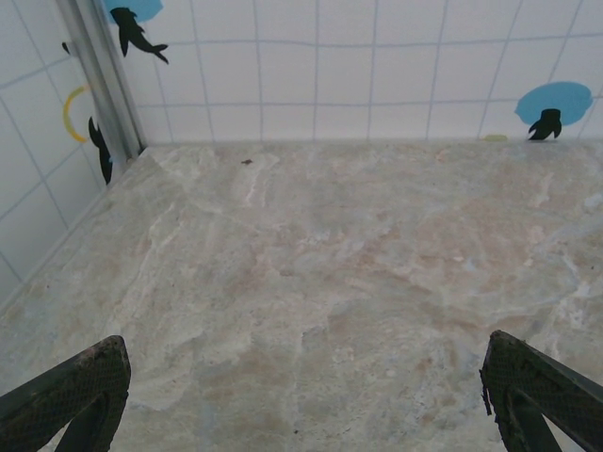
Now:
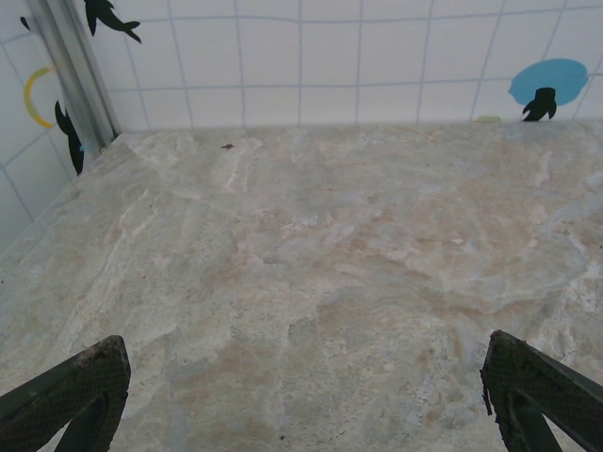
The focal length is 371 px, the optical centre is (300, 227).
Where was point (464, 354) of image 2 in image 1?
[459, 364]
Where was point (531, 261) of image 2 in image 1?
[526, 279]
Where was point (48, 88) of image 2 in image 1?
[83, 106]
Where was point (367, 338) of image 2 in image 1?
[373, 347]
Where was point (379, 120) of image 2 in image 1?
[390, 136]
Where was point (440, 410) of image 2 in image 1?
[435, 412]
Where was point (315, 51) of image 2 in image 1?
[330, 72]
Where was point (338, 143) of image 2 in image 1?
[350, 161]
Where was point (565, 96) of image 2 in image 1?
[570, 117]
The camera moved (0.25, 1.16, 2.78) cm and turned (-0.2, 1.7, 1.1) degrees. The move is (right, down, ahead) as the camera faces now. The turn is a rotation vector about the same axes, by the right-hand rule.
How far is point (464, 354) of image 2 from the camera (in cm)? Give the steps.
Match in image 1: (459, 364)
Lens distortion: small
With the camera's turn undone = (459, 364) rotated by (0.2, -1.7, -1.1) degrees = (448, 358)
Disparity in x = 448 - 464 = -16 px
Pixels from centre = 448 - 300 = 148 px
Depth = (focal length * move right - pixels from centre * move ahead) / disparity = (371 * 0.25 - 148 * 2.78) / (-16) = (92.75 - 411.44) / (-16) = -318.69 / (-16) = 19.9 cm
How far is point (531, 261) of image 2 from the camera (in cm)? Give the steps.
Match in image 1: (526, 279)
Lens distortion: small
With the camera's turn undone = (526, 279) rotated by (0.2, -1.7, -1.1) degrees = (512, 273)
Disparity in x = 512 - 531 = -19 px
Pixels from centre = 512 - 300 = 212 px
Depth = (focal length * move right - pixels from centre * move ahead) / disparity = (371 * 0.25 - 212 * 2.78) / (-19) = (92.75 - 589.36) / (-19) = -496.61 / (-19) = 26.1 cm
